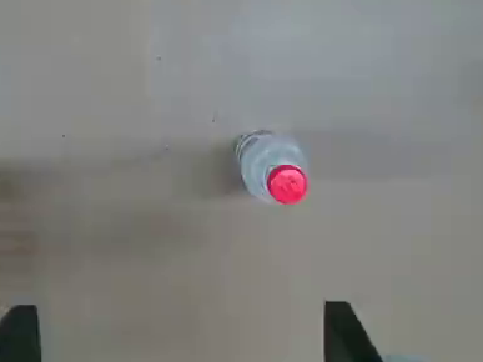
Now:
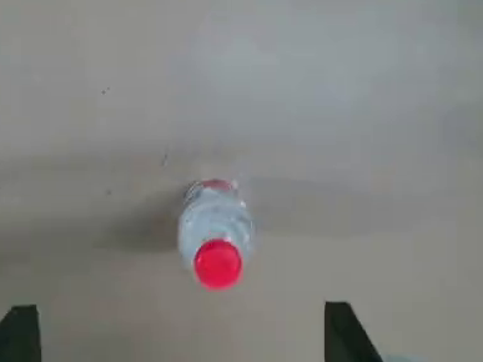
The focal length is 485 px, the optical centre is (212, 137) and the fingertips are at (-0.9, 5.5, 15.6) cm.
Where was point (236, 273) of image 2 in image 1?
[303, 192]
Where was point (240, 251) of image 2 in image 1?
[305, 174]
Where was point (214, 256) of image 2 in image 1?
[285, 177]
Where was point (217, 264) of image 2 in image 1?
[289, 183]
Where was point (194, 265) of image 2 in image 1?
[266, 187]
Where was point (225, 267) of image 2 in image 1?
[295, 186]
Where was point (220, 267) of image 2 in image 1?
[291, 186]
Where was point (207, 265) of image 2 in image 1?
[280, 184]
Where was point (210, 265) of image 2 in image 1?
[282, 184]
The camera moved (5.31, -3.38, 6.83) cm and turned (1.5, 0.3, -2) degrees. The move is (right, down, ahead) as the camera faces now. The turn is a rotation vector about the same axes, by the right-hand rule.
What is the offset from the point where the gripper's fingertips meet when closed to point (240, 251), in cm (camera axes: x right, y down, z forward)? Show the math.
Match in image 1: (305, 174)
Lens distortion: small
With the camera's turn undone = (305, 174) rotated by (-1.5, -0.3, 2) degrees = (301, 190)
Shift in x = 301 - 240 = 61 px
Pixels from centre = 301 - 212 = 89 px
Depth = (focal length * move right - pixels from centre * move ahead) / shift = (485 * 5.31 - 89 * 6.83) / 61 = (2575.35 - 607.87) / 61 = 1967.48 / 61 = 32.3 cm
Right of the camera = (x - centre x) * depth / focal length = (240 - 212) * 32.3 / 485 = 1.9 cm
Down from the camera = (y - centre y) * depth / focal length = (251 - 137) * 32.3 / 485 = 7.6 cm
Offset = (right, down, depth) - fingertips = (1.9, 7.6, 32.3) - (-0.9, 5.5, 15.6) = (2.8, 2.1, 16.7) cm
Would closing now pinch that exact spot? no
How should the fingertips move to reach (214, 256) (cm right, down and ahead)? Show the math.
Match in image 1: (285, 177)
Lens distortion: small
With the camera's turn undone = (285, 177) rotated by (-1.5, -0.3, 2) degrees = (281, 192)
Shift in x = 281 - 214 = 67 px
Pixels from centre = 281 - 212 = 69 px
Depth = (focal length * move right - pixels from centre * move ahead) / shift = (485 * 5.31 - 69 * 6.83) / 67 = (2575.35 - 471.27) / 67 = 2104.08 / 67 = 31.4 cm
Right of the camera = (x - centre x) * depth / focal length = (214 - 212) * 31.4 / 485 = 0.1 cm
Down from the camera = (y - centre y) * depth / focal length = (256 - 137) * 31.4 / 485 = 7.7 cm
Offset = (right, down, depth) - fingertips = (0.1, 7.7, 31.4) - (-0.9, 5.5, 15.6) = (1.0, 2.2, 15.8) cm
Would closing now pinch that exact spot? no
